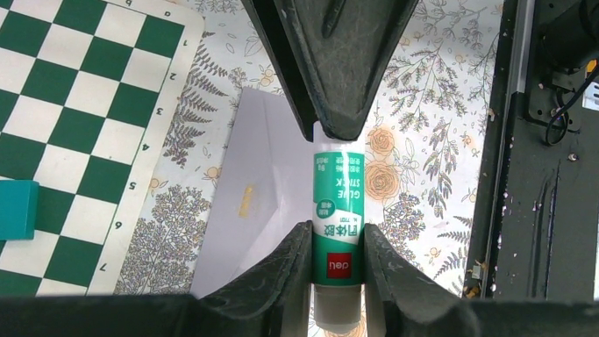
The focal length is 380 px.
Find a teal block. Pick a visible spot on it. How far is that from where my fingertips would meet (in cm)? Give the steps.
Where the fingertips would meet: at (338, 232), depth ≈ 14.9 cm
Teal block: at (15, 206), depth ≈ 30.9 cm
Forward = object depth - fingertip depth = 30.9 - 14.9 = 16.0 cm
Right of the fingertips ≈ -27.0 cm
Down from the fingertips ≈ -0.1 cm
Distance = √(forward² + right² + down²) = √(16.0² + (-27.0)² + (-0.1)²) = 31.4 cm
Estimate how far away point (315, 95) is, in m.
0.126
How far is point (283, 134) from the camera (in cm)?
37.3
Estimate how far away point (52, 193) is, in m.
0.327
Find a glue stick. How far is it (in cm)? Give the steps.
Location: (338, 154)
Edges: (336, 333), (339, 140)
Apparent span = √((339 - 336)² + (333 - 140)²) = 193 px
True span ≈ 7.0 cm
Depth = focal length · true span / apparent span = 380 · 7.0 / 193 = 13.8 cm
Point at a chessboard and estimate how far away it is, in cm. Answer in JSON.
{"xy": [85, 45], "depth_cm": 35.2}
